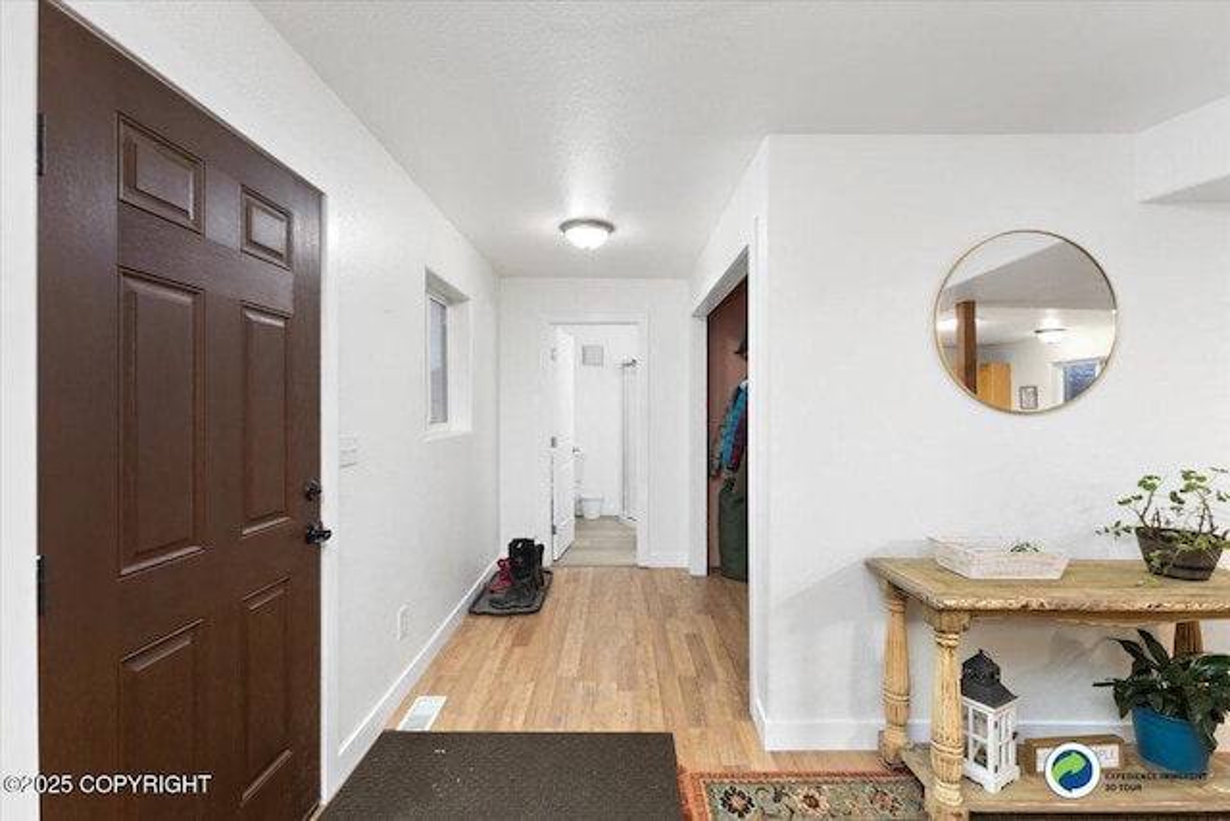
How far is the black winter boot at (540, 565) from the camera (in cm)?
403.1
